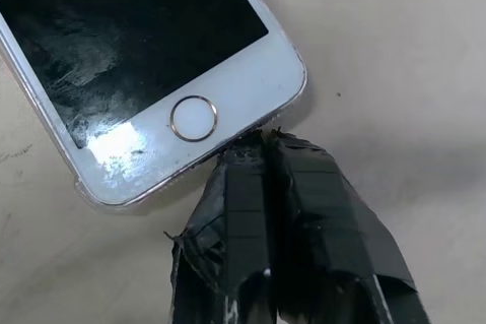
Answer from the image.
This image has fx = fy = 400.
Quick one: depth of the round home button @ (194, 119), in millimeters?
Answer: 92 millimeters.
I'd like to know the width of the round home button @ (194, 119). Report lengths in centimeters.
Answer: 1.0 centimeters.
